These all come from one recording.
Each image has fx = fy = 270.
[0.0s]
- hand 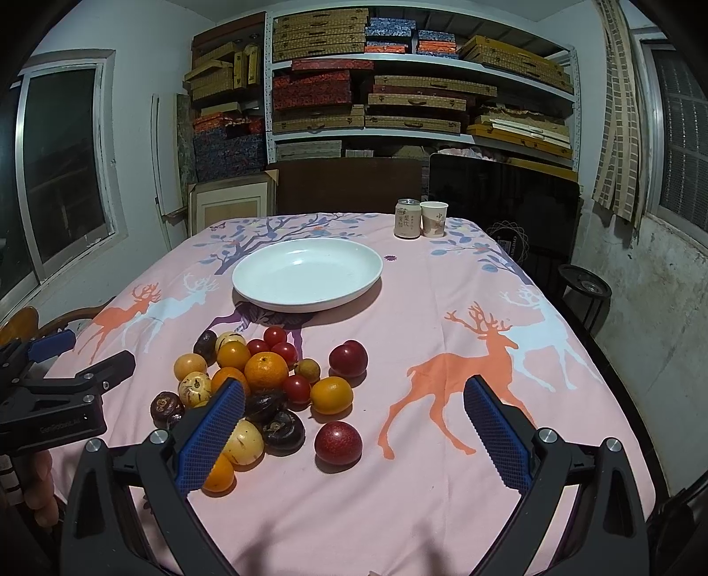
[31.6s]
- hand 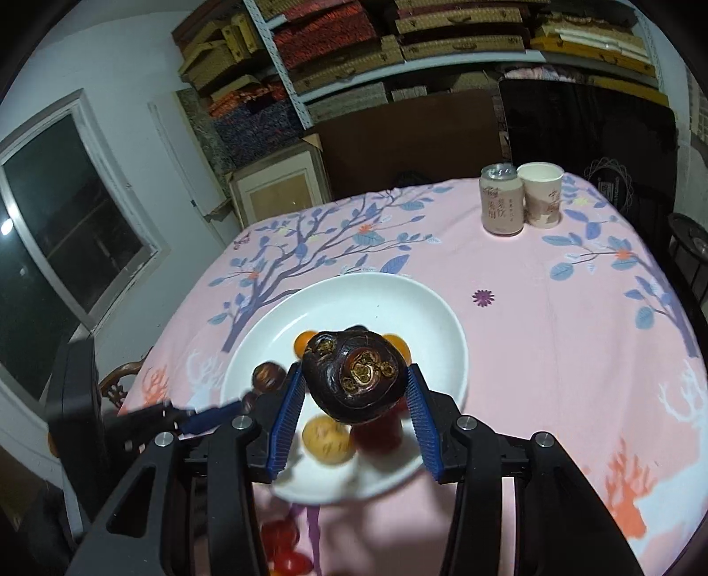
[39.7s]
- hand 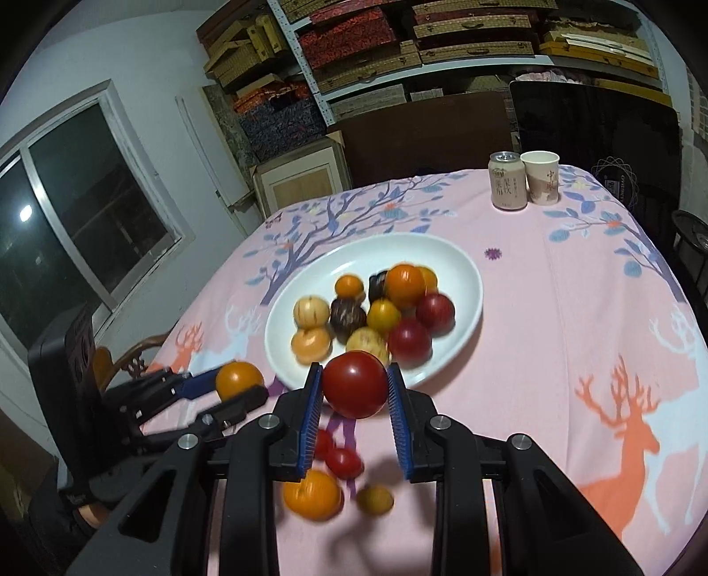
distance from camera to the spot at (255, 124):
54.4 in
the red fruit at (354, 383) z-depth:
4.3 in
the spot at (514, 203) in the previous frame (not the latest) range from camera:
12.1 in
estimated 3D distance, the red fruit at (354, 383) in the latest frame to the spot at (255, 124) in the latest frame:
72.3 in
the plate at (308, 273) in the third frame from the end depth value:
19.4 in
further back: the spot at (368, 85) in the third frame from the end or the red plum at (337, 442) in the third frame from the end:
the spot at (368, 85) in the third frame from the end
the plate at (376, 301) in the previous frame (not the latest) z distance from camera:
12.7 in
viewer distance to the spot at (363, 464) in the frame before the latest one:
7.8 in
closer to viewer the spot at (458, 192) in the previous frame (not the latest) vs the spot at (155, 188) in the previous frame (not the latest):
the spot at (458, 192) in the previous frame (not the latest)
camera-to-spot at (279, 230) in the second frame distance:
23.9 in
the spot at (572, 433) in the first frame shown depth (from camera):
7.5 in
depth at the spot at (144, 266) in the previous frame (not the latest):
43.6 in
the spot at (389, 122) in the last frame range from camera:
43.5 in
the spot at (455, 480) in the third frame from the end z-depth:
7.2 in
